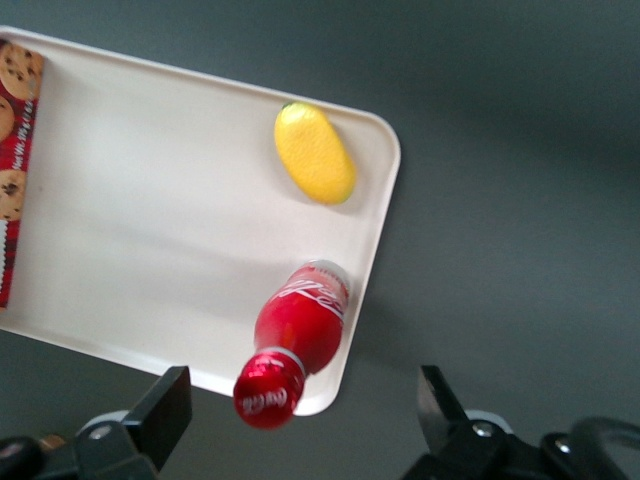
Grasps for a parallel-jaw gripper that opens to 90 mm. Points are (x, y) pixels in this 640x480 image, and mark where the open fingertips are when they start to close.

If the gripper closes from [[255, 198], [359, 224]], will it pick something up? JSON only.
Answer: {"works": false, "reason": "slips"}

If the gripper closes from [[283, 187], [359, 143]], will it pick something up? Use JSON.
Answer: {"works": true}

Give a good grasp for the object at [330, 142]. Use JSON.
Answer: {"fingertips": [[279, 177], [353, 136]]}

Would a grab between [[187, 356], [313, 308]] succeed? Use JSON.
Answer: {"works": false, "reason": "slips"}

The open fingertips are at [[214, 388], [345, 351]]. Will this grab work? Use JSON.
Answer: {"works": true}

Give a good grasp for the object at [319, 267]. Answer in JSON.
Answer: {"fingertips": [[231, 342], [329, 388]]}

